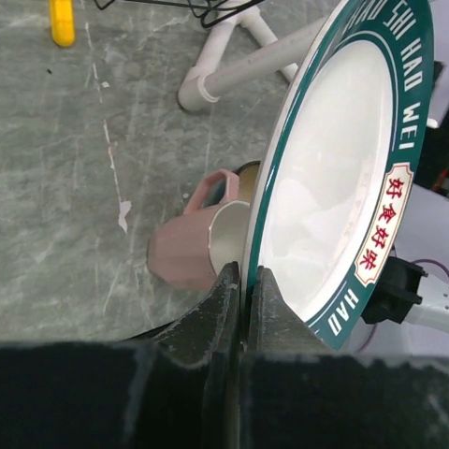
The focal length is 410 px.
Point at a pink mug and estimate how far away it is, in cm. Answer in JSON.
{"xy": [196, 242], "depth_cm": 34.8}
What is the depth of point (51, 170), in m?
0.358
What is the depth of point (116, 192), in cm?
40.4
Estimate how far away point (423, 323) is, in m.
0.560
